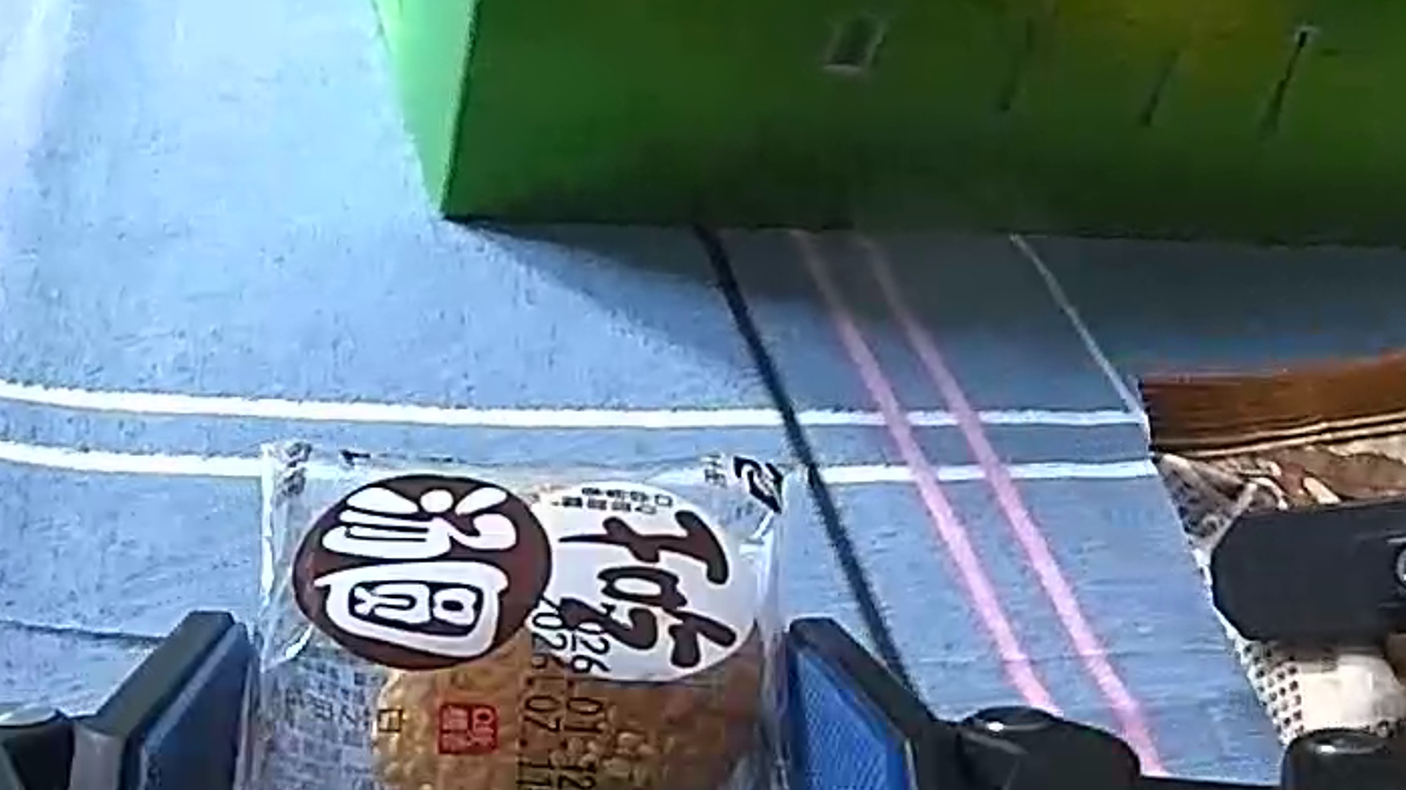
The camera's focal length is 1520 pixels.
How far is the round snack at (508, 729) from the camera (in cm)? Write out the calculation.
True span: about 3.5 cm
Edge pixels: (371, 729), (756, 729)
Apparent span = 756 - 371 = 385 px
Depth = focal length * true span / apparent span = 1520 * 3.5 / 385 = 13.8 cm
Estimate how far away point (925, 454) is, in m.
0.24
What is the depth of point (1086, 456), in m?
0.24
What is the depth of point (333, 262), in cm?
25.5
